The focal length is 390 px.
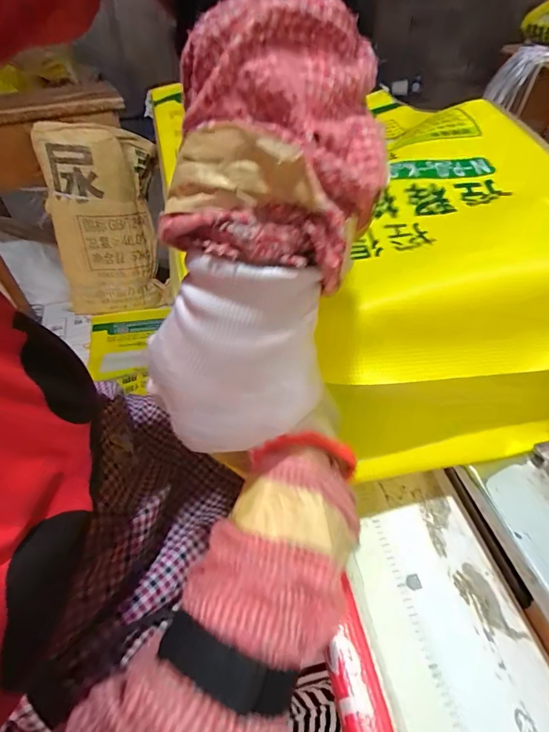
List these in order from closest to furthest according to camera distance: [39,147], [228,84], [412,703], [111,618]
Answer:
[228,84] → [412,703] → [111,618] → [39,147]

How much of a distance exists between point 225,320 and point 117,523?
28.2 cm

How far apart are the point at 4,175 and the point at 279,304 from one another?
1425 millimetres

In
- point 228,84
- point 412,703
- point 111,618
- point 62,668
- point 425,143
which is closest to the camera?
point 228,84

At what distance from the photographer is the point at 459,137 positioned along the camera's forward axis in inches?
16.60

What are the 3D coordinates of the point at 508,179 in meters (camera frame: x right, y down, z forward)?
(0.214, -0.170, 0.359)

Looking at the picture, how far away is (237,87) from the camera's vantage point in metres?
0.13

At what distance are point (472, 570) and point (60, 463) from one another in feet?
1.00

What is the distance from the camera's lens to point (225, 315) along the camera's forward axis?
154 mm

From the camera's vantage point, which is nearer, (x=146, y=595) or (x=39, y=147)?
(x=146, y=595)

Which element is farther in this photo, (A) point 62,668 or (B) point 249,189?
(A) point 62,668

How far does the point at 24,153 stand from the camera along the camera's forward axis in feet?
3.73

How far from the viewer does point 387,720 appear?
243mm

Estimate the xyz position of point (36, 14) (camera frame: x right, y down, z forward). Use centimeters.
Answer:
(-9.9, -14.6, 16.4)

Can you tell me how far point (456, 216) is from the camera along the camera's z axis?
0.33 meters

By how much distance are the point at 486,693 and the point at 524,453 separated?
0.17m

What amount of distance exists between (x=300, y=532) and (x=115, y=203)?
4.250 ft

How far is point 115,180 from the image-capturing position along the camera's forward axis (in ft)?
3.92

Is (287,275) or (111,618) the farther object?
(111,618)

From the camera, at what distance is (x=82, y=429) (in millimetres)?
244

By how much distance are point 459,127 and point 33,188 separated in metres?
1.25

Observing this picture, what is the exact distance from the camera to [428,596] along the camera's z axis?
0.29 m

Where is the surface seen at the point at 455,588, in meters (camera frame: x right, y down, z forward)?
(0.137, 0.168, 0.298)
